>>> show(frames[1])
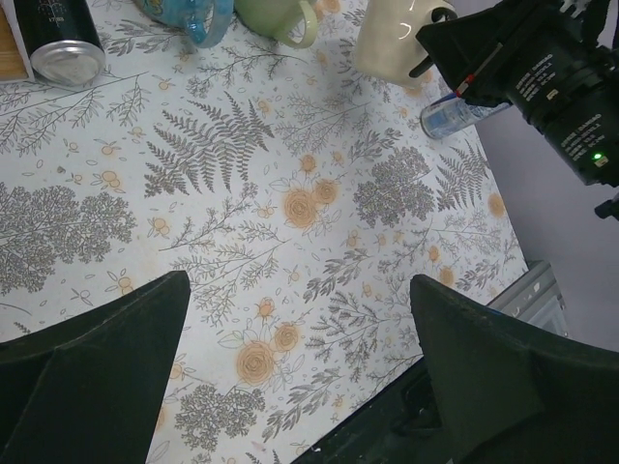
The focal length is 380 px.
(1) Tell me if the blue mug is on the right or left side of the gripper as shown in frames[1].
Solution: Left
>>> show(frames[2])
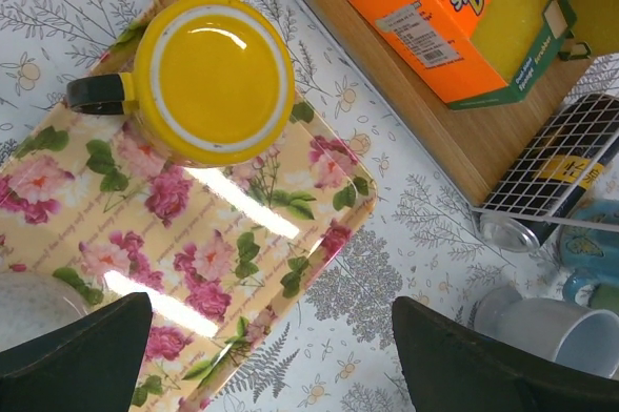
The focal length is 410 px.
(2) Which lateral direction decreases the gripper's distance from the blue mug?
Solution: Right
